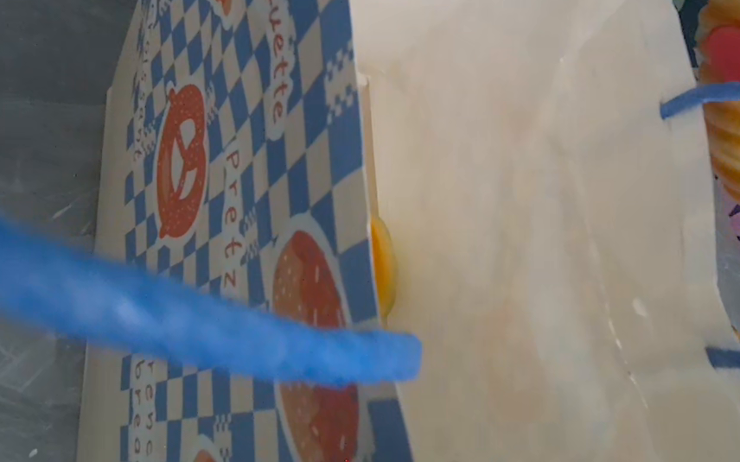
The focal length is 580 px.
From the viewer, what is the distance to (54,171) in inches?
13.06

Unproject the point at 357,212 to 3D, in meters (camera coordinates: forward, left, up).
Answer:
(0.088, 0.002, 0.003)

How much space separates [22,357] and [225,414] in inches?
8.95

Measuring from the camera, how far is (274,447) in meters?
0.108

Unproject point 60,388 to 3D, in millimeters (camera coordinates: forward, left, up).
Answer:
(309, 163, -76)

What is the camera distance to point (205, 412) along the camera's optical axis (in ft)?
0.476

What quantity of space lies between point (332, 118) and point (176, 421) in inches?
4.22

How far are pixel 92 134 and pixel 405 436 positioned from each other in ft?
1.088

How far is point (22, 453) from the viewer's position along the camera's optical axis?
29.5cm

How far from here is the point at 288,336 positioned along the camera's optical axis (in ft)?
0.265

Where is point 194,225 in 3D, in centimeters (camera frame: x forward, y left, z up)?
(16.1, 4.9, 0.2)

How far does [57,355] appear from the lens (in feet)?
1.023

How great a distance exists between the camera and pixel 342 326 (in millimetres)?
90

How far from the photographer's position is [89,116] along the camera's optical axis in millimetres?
349

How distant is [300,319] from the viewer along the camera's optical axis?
0.102 meters
